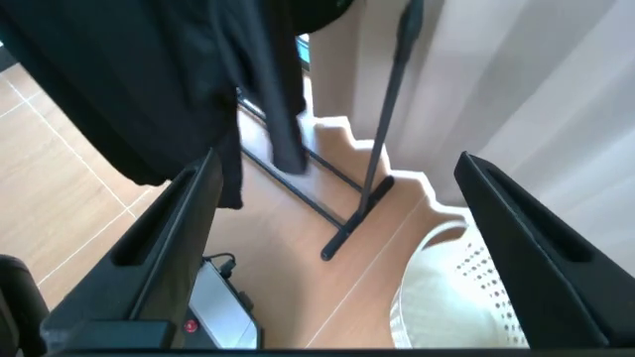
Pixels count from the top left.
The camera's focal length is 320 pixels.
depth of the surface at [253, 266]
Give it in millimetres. 1097 mm
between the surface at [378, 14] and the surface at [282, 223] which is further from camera The surface at [282, 223]
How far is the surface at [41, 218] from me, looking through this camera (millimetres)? 1163 mm
